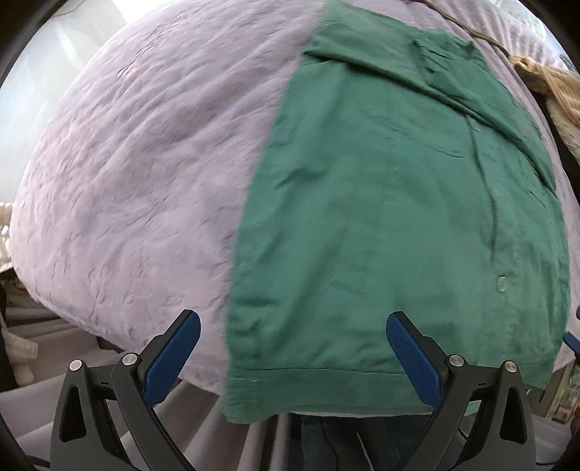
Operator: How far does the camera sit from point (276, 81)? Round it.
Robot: approx. 21 centimeters
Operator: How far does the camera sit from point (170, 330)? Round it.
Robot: approx. 8 centimeters
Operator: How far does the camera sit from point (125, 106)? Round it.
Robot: approx. 22 centimeters
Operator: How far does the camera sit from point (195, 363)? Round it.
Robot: approx. 15 centimeters
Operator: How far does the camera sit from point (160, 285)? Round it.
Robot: approx. 15 centimeters
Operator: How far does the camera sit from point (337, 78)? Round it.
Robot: approx. 18 centimeters
